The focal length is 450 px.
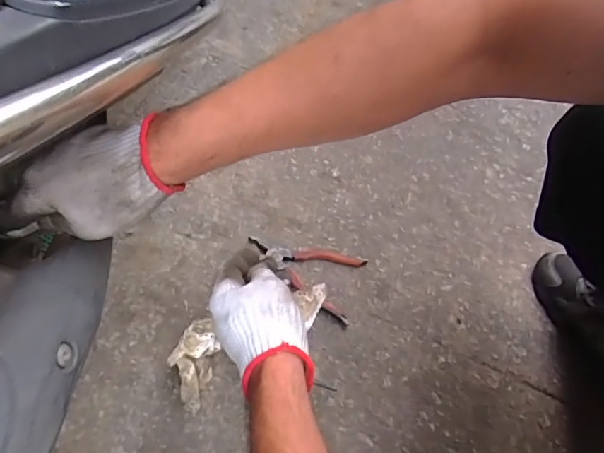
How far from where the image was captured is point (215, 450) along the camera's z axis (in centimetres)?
54.7

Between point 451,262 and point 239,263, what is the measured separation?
17.64 inches

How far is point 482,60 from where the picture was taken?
28.8 centimetres

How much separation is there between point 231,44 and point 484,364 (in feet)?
2.83

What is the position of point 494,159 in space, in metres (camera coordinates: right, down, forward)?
(0.399, -0.141, 0.951)

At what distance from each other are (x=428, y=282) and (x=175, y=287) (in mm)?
392

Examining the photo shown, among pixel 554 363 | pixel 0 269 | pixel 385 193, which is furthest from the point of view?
pixel 385 193

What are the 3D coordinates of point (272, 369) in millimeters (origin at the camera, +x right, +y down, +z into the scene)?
(-21, 101, 325)

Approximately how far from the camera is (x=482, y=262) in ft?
2.55

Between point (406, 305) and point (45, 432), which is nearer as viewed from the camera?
point (45, 432)

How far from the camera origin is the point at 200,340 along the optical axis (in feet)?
1.92

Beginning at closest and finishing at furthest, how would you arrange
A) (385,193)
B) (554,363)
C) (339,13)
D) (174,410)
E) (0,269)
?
1. (0,269)
2. (174,410)
3. (554,363)
4. (385,193)
5. (339,13)

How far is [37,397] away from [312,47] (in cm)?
27.6

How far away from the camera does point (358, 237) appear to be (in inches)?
29.94

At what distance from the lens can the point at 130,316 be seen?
62.1 cm

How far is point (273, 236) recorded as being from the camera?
0.73m

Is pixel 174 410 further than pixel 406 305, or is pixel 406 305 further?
pixel 406 305

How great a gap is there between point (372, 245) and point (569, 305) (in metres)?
0.30

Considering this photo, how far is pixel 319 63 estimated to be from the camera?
280mm

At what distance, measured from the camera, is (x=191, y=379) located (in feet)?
1.81

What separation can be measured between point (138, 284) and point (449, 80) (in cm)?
51.7

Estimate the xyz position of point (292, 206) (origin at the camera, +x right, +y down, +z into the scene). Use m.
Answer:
(-0.018, -0.035, 0.777)

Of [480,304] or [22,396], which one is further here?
[480,304]
